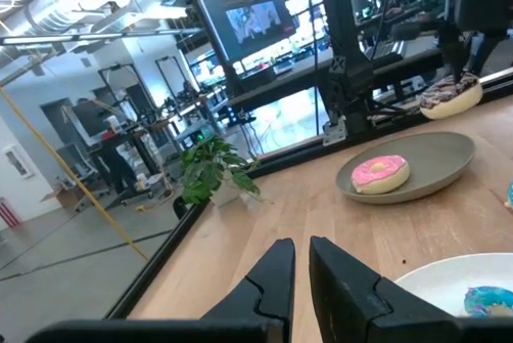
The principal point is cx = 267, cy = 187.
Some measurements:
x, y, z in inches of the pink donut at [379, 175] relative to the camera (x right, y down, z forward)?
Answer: [6.1, -0.7, 18.0]
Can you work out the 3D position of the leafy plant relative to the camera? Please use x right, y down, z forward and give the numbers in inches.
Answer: [-4.2, -2.3, 26.1]
